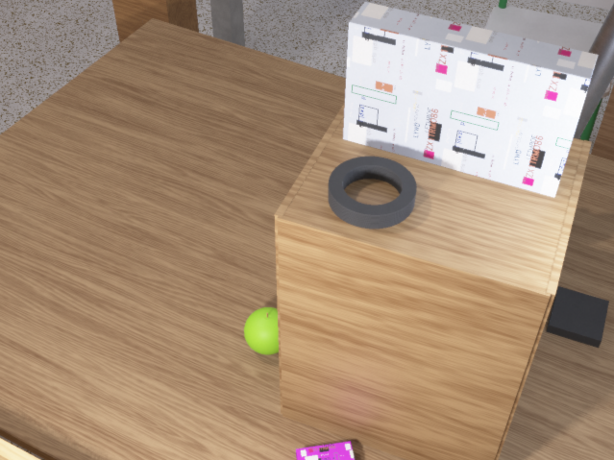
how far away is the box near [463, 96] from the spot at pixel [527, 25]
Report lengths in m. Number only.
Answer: 1.89
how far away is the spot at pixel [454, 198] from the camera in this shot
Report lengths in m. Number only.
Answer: 1.03
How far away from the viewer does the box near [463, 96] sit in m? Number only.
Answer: 0.99
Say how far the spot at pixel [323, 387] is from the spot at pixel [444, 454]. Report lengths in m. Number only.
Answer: 0.21
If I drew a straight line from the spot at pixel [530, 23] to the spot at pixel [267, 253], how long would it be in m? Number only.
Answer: 1.60
